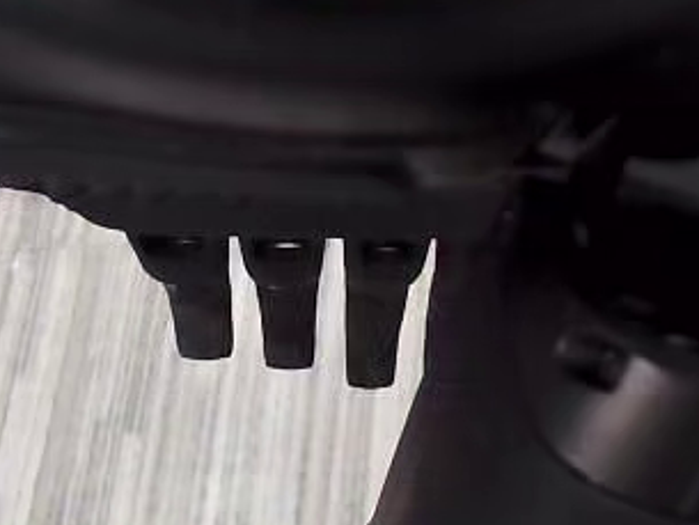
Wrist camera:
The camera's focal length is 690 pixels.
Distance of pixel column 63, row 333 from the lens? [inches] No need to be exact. 29
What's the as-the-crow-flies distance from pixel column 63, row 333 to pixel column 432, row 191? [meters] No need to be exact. 0.74
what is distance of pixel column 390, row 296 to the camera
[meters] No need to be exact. 0.13
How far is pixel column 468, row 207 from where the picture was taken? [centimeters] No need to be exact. 7
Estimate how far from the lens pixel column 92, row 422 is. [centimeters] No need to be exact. 68
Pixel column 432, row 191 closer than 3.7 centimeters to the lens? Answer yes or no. No
